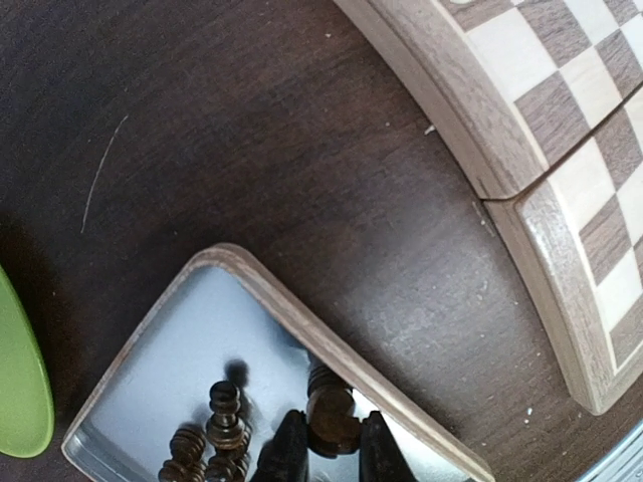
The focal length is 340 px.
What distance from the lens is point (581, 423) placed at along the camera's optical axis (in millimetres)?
163

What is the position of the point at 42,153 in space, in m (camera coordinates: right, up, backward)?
(-0.134, 0.045, -0.114)

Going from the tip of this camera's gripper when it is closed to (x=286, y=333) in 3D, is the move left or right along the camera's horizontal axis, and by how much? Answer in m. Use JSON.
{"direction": "left", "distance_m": 0.018}

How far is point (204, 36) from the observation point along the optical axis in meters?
0.113

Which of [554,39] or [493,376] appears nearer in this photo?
[554,39]

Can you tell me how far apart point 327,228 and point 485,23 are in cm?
10.0

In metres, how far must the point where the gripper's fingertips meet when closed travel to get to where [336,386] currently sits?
0.014

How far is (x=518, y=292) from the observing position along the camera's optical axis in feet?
0.462

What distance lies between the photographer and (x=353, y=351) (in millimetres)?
125

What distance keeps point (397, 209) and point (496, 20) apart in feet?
0.279

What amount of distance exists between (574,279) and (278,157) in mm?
129

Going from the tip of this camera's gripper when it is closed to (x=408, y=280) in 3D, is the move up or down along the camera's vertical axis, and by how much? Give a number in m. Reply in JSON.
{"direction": "up", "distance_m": 0.041}

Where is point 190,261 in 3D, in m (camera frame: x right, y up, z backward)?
(-0.055, -0.004, -0.125)

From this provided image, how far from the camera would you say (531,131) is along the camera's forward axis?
0.336 ft

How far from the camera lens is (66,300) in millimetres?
127

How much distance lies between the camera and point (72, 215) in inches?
4.75

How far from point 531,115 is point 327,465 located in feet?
0.591

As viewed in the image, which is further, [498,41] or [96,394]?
[96,394]

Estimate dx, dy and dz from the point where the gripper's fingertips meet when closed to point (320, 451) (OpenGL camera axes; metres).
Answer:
(-0.004, -0.003, 0.010)

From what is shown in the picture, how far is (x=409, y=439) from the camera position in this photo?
0.147m

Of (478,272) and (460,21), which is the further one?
(478,272)

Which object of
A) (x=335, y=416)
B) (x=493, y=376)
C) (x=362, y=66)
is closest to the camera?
(x=335, y=416)

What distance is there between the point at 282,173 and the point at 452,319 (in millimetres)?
95

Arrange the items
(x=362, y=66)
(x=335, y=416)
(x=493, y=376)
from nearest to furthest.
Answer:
1. (x=335, y=416)
2. (x=362, y=66)
3. (x=493, y=376)

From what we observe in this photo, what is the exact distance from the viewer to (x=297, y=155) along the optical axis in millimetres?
124

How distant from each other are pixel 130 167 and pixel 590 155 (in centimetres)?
18.8

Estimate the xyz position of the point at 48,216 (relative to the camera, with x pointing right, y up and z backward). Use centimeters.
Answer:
(-13.1, 1.6, -12.0)
